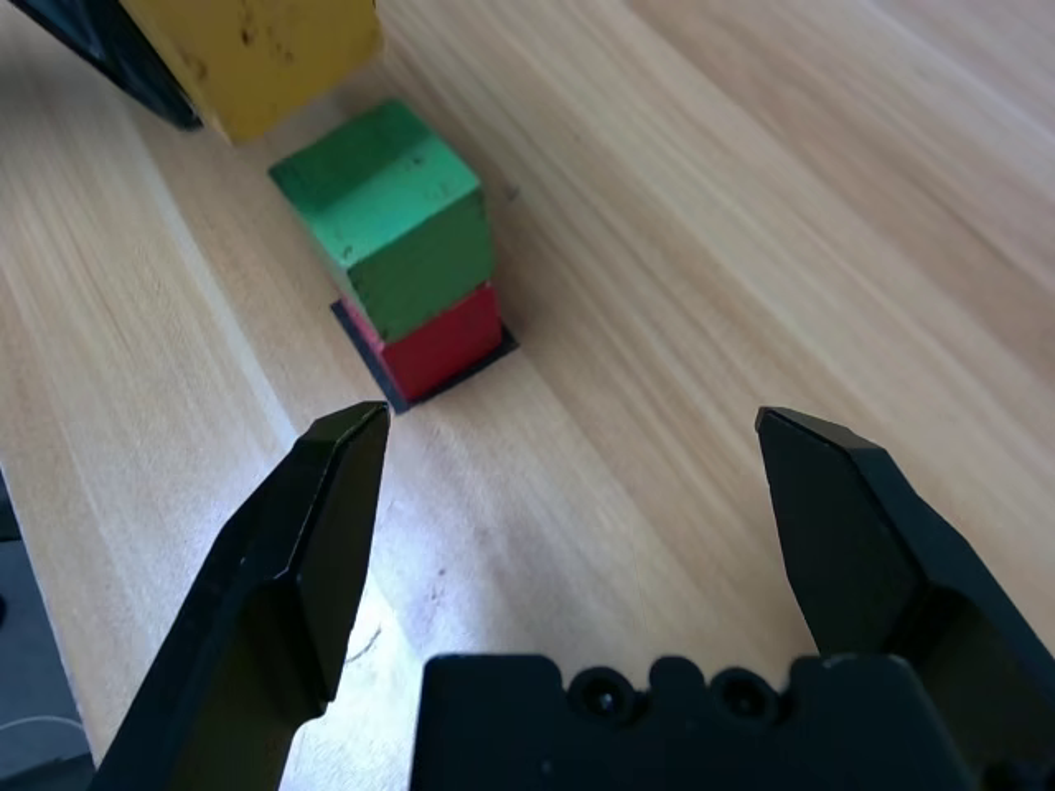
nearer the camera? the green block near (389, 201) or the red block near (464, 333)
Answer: green block
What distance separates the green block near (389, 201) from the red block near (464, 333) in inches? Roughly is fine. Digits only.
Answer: 2
